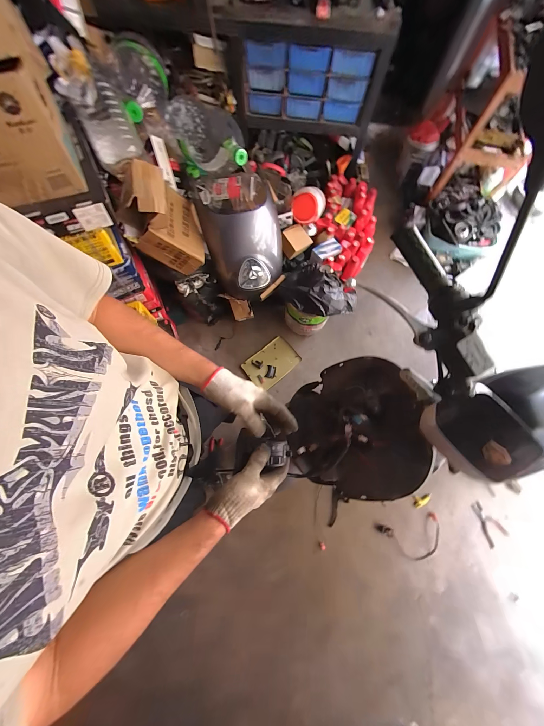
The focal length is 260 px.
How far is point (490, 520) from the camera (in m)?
1.283
